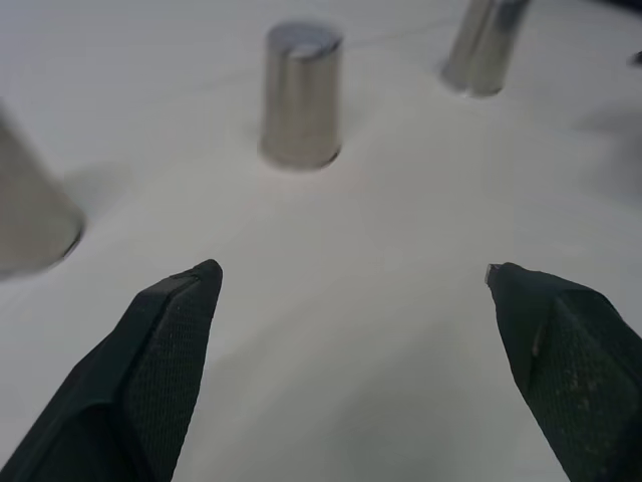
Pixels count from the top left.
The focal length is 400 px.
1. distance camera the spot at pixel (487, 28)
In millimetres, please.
349 millimetres
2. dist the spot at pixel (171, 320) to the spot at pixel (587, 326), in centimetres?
7.3 centimetres
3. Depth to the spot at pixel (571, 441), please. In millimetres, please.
69 millimetres
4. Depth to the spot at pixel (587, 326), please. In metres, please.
0.066 metres
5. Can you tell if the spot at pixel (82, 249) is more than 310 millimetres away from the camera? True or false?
false
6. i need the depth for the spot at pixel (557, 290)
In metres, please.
0.075 metres
